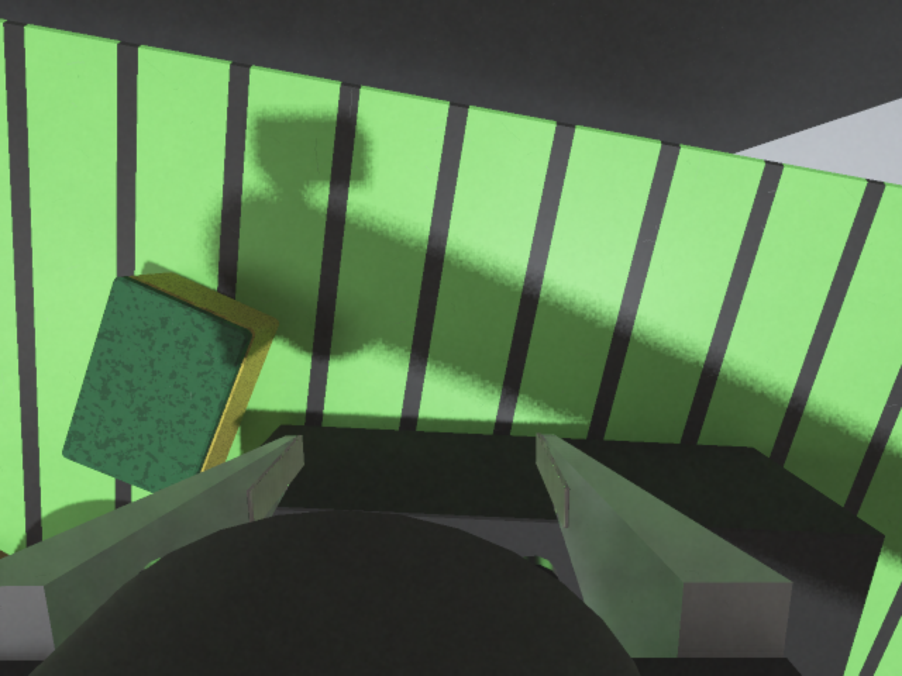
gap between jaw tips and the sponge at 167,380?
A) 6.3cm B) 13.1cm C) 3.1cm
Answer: B)
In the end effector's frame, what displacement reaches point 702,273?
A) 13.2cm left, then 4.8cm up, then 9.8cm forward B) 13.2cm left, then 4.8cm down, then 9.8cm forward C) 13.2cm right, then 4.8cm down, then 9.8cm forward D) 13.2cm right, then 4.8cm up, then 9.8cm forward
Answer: D)
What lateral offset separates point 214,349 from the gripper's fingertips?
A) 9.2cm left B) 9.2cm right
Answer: A)
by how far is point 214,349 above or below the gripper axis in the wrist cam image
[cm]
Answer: 1.6cm up
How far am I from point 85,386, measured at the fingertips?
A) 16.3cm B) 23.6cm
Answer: A)
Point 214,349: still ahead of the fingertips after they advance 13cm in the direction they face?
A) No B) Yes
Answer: A)
